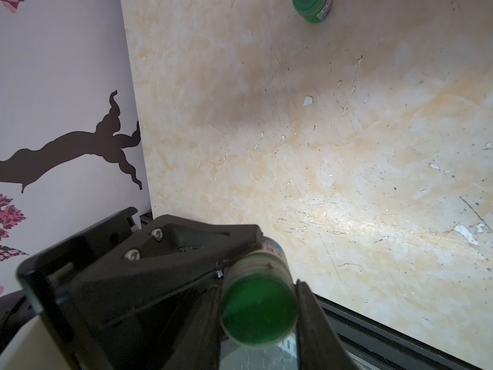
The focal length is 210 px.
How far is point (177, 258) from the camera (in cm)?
9.5
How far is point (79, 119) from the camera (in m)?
0.48
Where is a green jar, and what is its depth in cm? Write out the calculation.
Pixel: (259, 298)
Opposite edges: (221, 301), (293, 285)
Span in the image = √((293 - 221)² + (301 - 285)²) = 74 px
Physical span ≈ 3.0 cm
Distance from the camera = focal length × physical span / span in the image = 210 × 3.0 / 74 = 8.5 cm
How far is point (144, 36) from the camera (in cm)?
44.2
